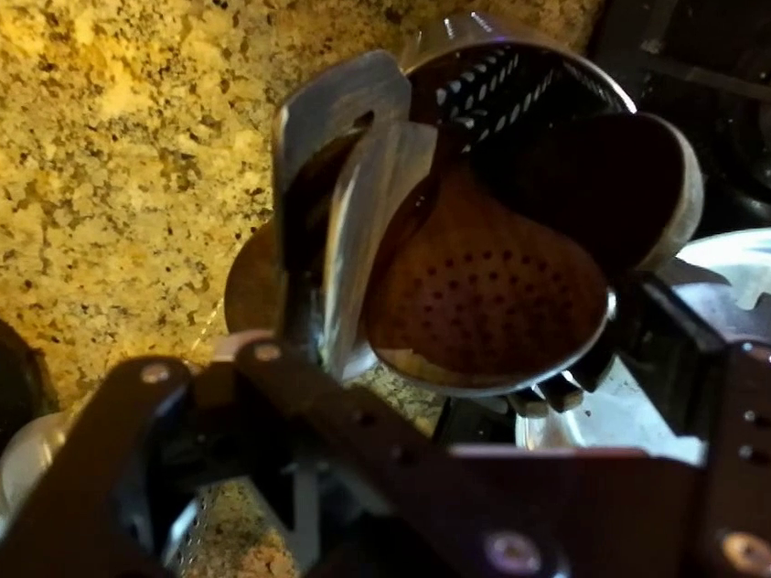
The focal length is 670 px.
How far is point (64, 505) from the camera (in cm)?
8.3
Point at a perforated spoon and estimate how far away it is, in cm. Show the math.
Position in the image: (490, 304)
Opposite edges: (402, 246), (562, 362)
Span in the image = sqrt((562 - 402)^2 + (362 - 246)^2) = 198 px
True span: about 7.3 cm
Distance = focal length * true span / span in the image = 670 * 7.3 / 198 = 24.7 cm
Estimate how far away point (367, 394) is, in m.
0.099
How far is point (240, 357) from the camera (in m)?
0.117
